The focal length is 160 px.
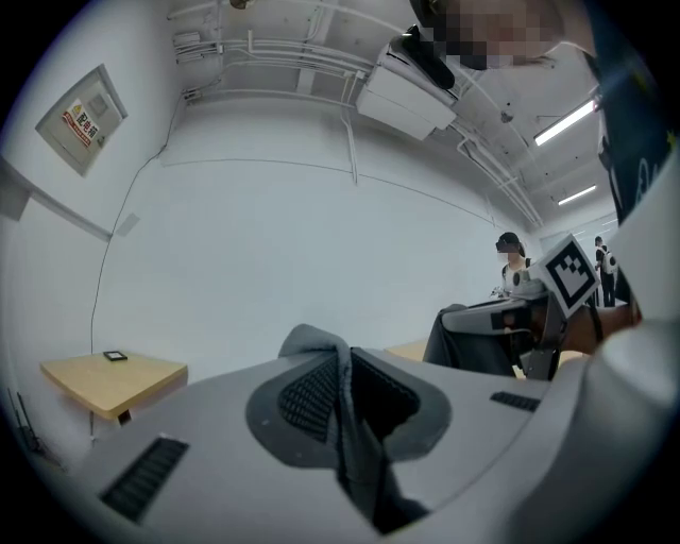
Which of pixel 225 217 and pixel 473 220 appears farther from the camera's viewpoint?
pixel 473 220

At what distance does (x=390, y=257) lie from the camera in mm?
1190

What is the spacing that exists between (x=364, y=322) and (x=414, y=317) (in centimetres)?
44.4

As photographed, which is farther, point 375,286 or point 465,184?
point 465,184

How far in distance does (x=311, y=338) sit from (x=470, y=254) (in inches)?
84.98

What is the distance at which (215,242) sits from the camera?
0.825 metres

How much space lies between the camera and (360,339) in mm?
998

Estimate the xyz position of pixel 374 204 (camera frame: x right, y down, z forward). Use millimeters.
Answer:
(278, -545, 1238)

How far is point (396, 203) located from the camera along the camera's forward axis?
4.346ft

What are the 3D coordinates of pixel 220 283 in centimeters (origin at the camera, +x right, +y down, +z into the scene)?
(-69.7, 7.1, 80.2)

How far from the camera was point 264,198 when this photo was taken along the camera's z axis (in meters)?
0.968

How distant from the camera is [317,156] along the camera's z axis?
3.804 ft

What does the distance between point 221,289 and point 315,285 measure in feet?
1.835

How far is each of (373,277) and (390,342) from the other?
0.485 metres

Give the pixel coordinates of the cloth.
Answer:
[338, 420]

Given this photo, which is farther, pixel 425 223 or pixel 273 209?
pixel 425 223

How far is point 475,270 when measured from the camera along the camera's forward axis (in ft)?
5.159

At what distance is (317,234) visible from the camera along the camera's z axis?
1.040m
